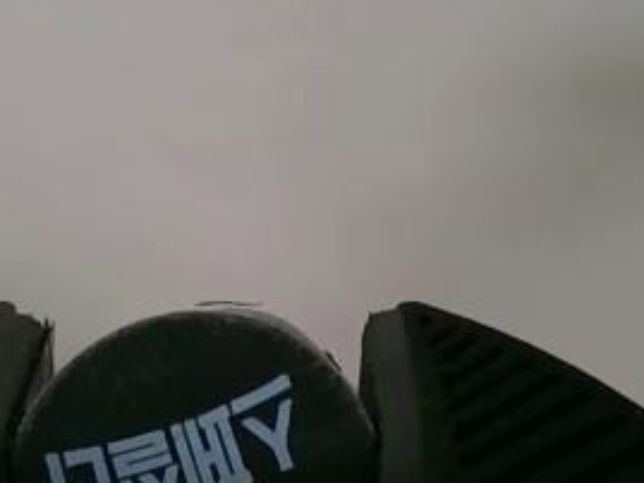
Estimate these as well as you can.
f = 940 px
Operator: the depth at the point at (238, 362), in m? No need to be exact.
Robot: Roughly 0.10 m.
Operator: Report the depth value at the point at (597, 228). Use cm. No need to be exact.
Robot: That's 37 cm.
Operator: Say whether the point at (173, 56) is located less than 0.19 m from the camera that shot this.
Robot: no
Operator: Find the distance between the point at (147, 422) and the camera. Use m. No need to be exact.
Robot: I'd say 0.10 m.
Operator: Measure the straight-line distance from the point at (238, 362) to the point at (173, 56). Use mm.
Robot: Around 308 mm, point to point.
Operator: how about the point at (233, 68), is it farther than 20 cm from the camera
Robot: yes
